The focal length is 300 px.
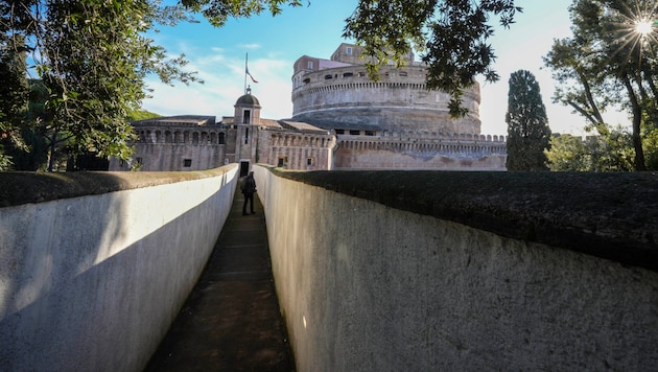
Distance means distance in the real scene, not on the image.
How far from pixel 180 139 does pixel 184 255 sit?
3032 centimetres

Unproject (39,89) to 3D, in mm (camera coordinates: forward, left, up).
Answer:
(5605, 5469, 1823)

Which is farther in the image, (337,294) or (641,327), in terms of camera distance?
(337,294)

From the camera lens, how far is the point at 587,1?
44.8 ft

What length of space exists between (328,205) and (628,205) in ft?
7.71

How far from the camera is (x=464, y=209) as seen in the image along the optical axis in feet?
3.46

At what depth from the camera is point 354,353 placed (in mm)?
2064

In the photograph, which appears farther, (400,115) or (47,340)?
(400,115)

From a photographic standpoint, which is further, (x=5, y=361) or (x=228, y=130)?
(x=228, y=130)

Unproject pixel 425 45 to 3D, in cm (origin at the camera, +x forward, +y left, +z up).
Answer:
(639, -208, 302)

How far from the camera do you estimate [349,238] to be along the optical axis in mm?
2314

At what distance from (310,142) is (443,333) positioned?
1346 inches

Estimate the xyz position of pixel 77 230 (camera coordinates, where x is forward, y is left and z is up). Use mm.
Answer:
(2379, 2011, -355)

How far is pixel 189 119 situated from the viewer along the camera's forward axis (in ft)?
111

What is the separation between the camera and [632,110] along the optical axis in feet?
47.2

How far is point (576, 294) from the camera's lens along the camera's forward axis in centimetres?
75

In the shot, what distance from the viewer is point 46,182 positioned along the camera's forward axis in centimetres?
201

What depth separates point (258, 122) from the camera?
32.8 m

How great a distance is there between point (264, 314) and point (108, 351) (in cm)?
282

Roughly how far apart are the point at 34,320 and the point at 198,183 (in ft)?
15.2

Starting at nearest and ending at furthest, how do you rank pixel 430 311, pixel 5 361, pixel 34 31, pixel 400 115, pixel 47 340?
pixel 430 311 → pixel 5 361 → pixel 47 340 → pixel 34 31 → pixel 400 115

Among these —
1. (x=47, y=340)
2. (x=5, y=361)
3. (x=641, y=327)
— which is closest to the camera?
(x=641, y=327)

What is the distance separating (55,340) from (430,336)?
8.72 ft
